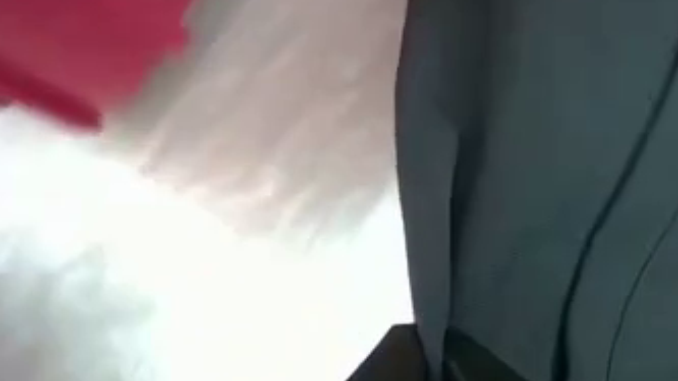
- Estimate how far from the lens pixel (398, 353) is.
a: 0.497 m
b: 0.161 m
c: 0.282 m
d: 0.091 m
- d
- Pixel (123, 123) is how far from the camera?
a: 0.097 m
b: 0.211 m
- b
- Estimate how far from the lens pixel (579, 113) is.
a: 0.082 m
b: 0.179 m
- b
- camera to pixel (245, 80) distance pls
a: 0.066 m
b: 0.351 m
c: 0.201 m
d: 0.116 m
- c
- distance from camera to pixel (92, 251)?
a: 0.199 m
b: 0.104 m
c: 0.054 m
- a
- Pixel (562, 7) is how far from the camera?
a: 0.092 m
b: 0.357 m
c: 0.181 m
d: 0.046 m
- c
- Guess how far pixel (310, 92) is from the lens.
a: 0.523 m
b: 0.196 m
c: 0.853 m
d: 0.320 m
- b
